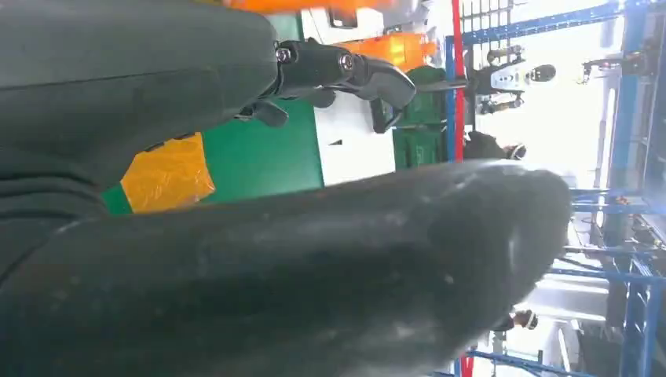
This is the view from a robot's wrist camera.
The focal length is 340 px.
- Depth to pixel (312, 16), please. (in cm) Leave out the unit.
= 75.0
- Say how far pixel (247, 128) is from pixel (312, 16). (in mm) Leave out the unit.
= 340
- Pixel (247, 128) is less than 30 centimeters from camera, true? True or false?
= false
